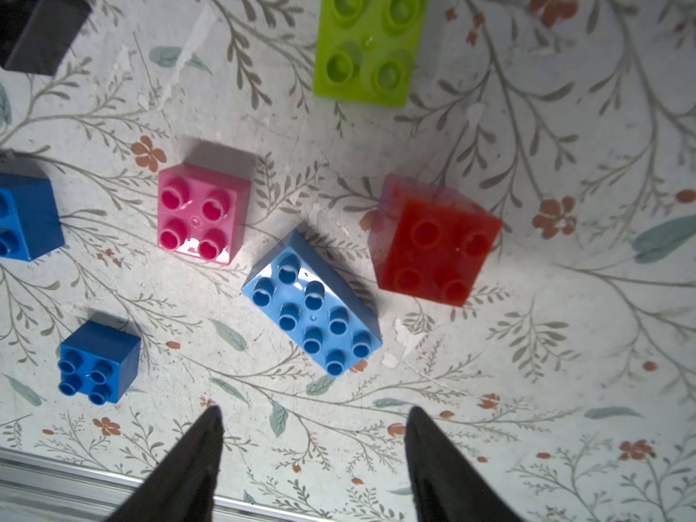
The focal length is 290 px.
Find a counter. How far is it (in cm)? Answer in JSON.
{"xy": [590, 360], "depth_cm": 15.6}
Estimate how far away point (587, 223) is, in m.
0.128
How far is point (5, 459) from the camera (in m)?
0.230
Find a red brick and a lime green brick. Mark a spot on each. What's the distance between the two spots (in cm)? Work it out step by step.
Red brick: pixel (433, 249), depth ≈ 9.4 cm
Lime green brick: pixel (368, 49), depth ≈ 9.2 cm
Offset across the image ≈ 6.3 cm
Depth offset = 9.4 − 9.2 = 0.2 cm
Straight-line distance = √(offset across the image² + depth offset²) = √(6.3² + 0.2²) = 6.3 cm
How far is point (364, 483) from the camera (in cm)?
21.1
